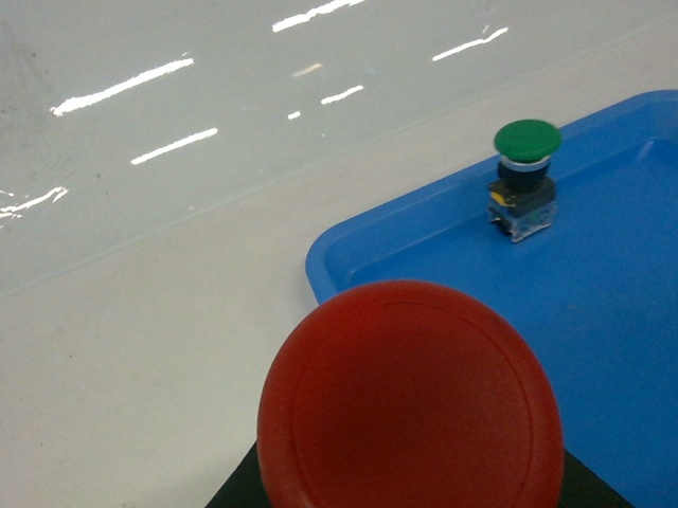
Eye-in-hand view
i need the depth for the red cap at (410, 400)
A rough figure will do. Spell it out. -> Six centimetres.
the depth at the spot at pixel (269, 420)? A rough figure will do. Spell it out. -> Seven centimetres.
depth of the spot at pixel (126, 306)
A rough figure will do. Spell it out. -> Thirty-six centimetres.
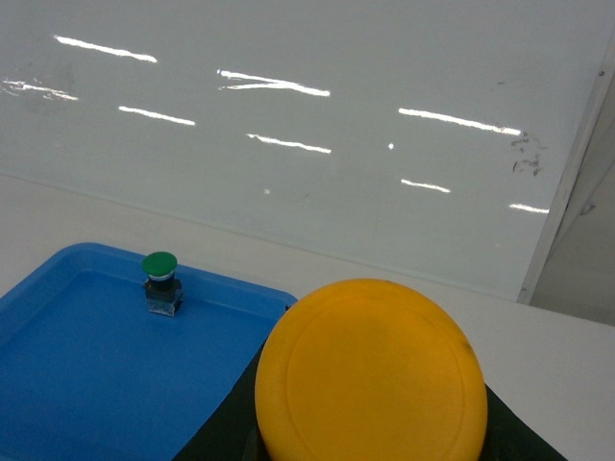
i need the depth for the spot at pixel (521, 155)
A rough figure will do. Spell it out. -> Fifty-five centimetres.
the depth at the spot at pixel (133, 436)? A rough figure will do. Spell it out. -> Thirty-six centimetres.
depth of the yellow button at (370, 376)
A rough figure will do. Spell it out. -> Seven centimetres.
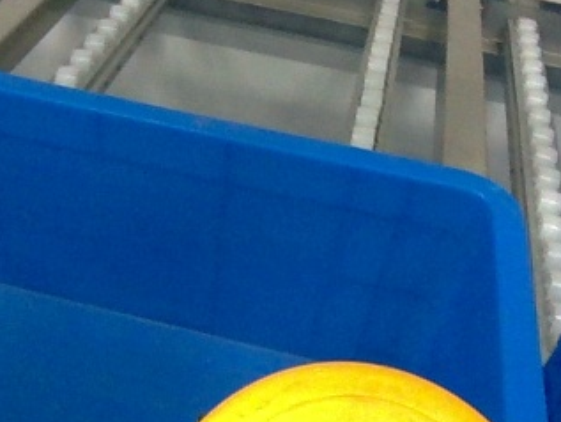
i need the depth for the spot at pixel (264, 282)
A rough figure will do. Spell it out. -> Forty-one centimetres.
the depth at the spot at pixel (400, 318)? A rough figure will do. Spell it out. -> Forty centimetres.
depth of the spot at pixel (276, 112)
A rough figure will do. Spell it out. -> One hundred four centimetres.
